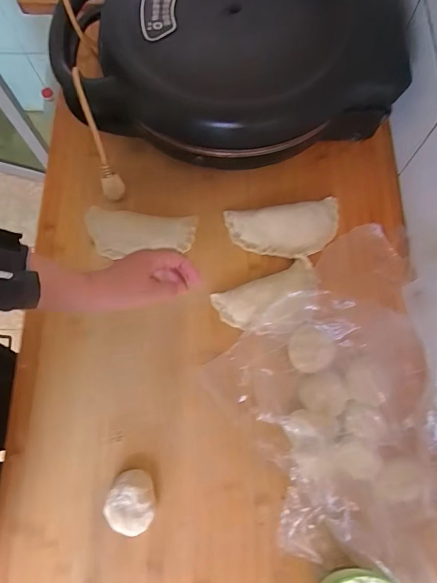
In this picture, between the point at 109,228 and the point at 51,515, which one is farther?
the point at 109,228

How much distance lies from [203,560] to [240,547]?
0.047 metres

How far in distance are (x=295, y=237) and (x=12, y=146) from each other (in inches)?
49.75

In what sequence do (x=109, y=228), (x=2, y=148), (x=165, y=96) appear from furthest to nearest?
1. (x=2, y=148)
2. (x=109, y=228)
3. (x=165, y=96)

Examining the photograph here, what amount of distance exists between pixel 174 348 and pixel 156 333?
0.033 m

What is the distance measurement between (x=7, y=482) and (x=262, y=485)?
321 millimetres

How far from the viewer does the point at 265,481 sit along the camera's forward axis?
472 millimetres

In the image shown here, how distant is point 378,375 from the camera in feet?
1.626

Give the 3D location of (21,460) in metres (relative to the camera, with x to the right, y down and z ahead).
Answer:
(-0.253, 0.217, 0.490)

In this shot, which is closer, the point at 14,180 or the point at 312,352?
the point at 312,352

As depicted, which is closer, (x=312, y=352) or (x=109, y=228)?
(x=312, y=352)

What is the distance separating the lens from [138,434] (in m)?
0.497

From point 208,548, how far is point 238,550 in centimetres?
3.5

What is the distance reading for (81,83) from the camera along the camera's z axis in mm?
526

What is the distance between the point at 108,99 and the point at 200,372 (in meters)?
0.398

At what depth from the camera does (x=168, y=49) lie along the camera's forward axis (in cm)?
51.9

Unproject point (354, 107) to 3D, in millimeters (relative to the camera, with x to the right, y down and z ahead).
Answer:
(186, -252, 521)

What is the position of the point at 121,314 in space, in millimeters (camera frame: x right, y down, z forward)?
(-135, 32, 531)

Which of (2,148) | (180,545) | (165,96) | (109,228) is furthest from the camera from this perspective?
(2,148)

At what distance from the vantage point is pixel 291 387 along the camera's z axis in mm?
491

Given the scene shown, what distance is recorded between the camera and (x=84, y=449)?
489 millimetres

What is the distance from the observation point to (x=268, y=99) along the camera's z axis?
0.488 metres

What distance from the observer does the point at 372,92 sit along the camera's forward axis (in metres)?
0.507
